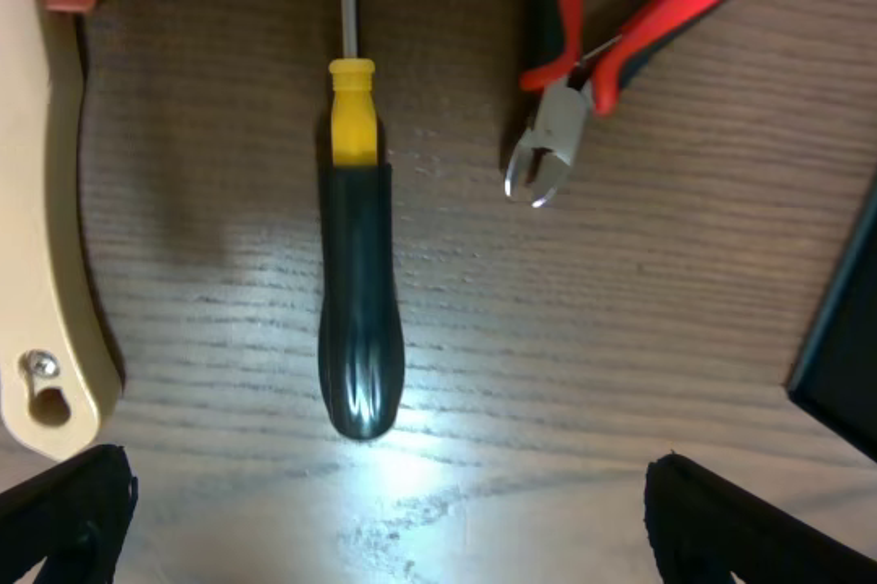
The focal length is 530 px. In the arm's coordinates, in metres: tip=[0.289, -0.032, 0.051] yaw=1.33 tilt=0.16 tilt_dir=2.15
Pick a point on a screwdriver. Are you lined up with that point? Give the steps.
Screwdriver: pixel (361, 326)
Spot straight below the gripper: (370, 369)
Error right in the image ≈ -0.003 m
Error up in the image ≈ 0.012 m
Image right, in the arm's axes = (cos(yaw), sin(yaw)) = (cos(1.33), sin(1.33)) = (0.238, 0.971)
Image up, in the arm's axes = (-sin(yaw), cos(yaw)) = (-0.971, 0.238)
Move = error right * image right + error up * image up = -0.003 * (0.238, 0.971) + 0.012 * (-0.971, 0.238) = (-0.012, 0.000) m
New position = tip + move = (0.289, -0.032) + (-0.012, 0.000) = (0.277, -0.032) m
Length of the move = sqrt((-0.012)^2 + 0.000^2) = 0.012 m
Lined up (within 0.02 m)? 0.012 < 0.02, so yes
